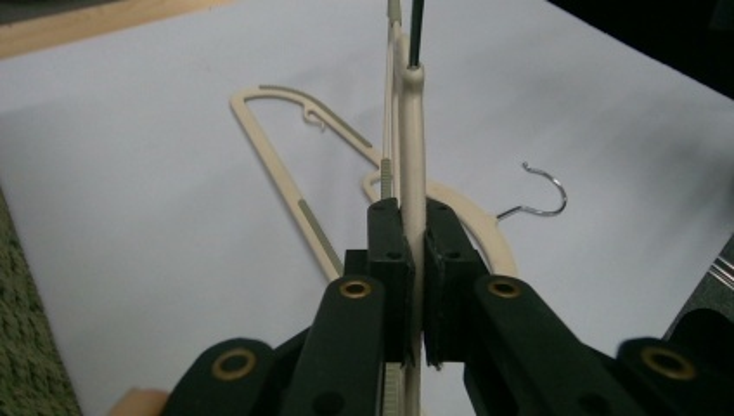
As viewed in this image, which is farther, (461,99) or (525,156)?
(461,99)

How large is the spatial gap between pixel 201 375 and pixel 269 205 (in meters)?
0.222

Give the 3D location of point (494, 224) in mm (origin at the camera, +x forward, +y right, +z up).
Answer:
(280, 95, -12)

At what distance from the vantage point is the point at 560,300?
25.3 centimetres

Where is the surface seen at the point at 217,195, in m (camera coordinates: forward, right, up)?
(0.271, -0.108, 0.010)

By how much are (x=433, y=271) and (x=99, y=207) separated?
263mm

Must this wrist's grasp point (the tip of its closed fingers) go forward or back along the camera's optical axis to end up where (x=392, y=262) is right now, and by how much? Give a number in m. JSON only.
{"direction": "back", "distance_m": 0.036}

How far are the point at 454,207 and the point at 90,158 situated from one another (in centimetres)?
27.4

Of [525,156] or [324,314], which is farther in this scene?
[525,156]

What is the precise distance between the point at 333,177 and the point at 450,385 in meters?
0.165

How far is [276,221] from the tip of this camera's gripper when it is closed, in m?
0.167

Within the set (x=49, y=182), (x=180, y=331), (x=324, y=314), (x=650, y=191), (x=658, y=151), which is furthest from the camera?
(x=658, y=151)

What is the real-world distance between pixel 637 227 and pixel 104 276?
15.04 inches

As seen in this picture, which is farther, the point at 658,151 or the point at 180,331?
the point at 658,151

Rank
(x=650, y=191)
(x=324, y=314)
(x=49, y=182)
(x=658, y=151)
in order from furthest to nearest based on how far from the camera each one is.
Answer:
(x=658, y=151) > (x=650, y=191) > (x=49, y=182) > (x=324, y=314)

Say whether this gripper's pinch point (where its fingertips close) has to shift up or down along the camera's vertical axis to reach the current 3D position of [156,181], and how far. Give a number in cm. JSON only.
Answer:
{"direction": "up", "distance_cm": 2.7}

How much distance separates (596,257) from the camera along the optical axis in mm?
276

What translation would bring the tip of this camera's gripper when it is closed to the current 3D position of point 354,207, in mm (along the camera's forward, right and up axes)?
(164, -19, 8)

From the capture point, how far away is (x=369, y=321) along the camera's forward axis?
2.50 inches

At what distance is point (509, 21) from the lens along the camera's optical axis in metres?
0.463

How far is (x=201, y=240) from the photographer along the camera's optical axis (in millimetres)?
249

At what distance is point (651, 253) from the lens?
28.3 centimetres

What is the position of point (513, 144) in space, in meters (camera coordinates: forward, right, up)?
(0.336, 0.131, 0.057)

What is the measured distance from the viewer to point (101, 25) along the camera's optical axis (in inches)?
15.64

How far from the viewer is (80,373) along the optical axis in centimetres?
19.7

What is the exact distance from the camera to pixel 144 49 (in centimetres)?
35.6

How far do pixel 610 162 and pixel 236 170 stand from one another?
323mm
